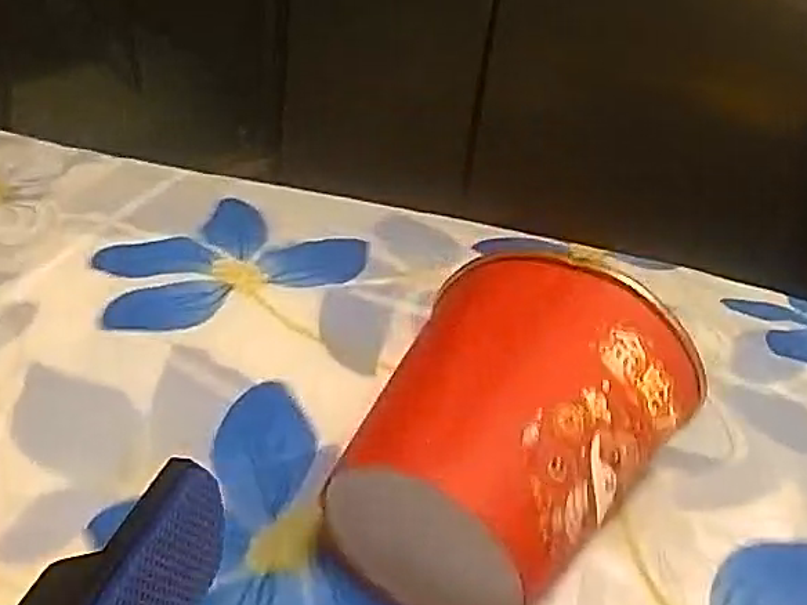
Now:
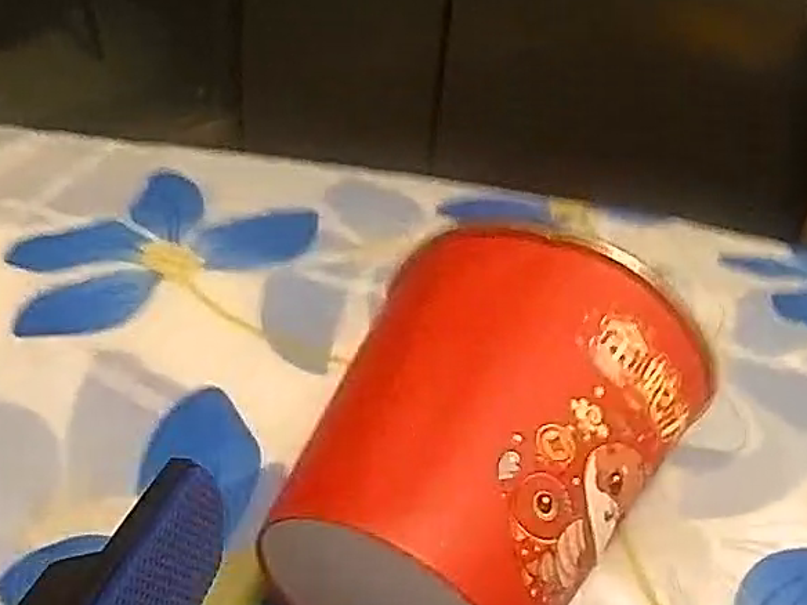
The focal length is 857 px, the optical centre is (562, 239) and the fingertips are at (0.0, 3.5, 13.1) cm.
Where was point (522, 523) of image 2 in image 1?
[539, 482]
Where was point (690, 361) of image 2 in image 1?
[684, 370]
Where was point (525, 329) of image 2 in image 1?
[548, 335]
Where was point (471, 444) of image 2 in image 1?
[500, 422]
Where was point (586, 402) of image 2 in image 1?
[595, 392]
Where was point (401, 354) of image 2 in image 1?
[443, 352]
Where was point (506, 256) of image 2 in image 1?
[533, 277]
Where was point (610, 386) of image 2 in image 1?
[615, 382]
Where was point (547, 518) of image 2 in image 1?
[560, 479]
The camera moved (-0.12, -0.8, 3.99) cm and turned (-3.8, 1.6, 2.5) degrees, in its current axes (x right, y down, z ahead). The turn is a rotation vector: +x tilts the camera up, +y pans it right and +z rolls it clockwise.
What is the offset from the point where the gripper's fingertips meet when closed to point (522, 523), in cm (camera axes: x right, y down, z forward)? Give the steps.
In image 1: (539, 482)
Lens distortion: small
Without the rotation = (539, 482) rotated by (3.8, -1.6, -2.5) degrees = (525, 423)
Parallax in y = 423 − 523 = -100 px
Pixels from centre = 423 − 239 = 184 px
Depth = (focal length × move down − pixels from centre × move ahead) ÷ parallax = (857 × (-0.8) − 184 × 3.99) ÷ (-100) = (-685.6 − 734.16) ÷ (-100) = -1419.76 ÷ (-100) = 14.2 cm
Right of the camera ≈ -0.7 cm
Down from the camera ≈ 4.9 cm
From the fingertips = (right, down, depth) − fingertips = (-0.7, 4.9, 14.2) − (0.0, 3.5, 13.1) = (-0.7, 1.4, 1.1) cm
Would the fingertips close on that exact spot? maybe
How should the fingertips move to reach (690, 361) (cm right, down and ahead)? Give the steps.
In image 1: (684, 370)
Lens distortion: small
Without the rotation = (684, 370) rotated by (3.8, -1.6, -2.5) degrees = (663, 307)
Parallax in y = 307 − 361 = -54 px
Pixels from centre = 307 − 239 = 68 px
Depth = (focal length × move down − pixels from centre × move ahead) ÷ parallax = (857 × (-0.8) − 68 × 3.99) ÷ (-54) = (-685.6 − 271.32) ÷ (-54) = -956.92 ÷ (-54) = 17.7 cm
Right of the camera = (x − centre x) × depth ÷ focal length = (690 − 562) × 17.7 ÷ 857 = 2.6 cm
Down from the camera = (y − centre y) × depth ÷ focal length = (361 − 239) × 17.7 ÷ 857 = 2.5 cm
From the fingertips = (right, down, depth) − fingertips = (2.6, 2.5, 17.7) − (0.0, 3.5, 13.1) = (2.6, -1.0, 4.6) cm
Would the fingertips close on that exact spot? no
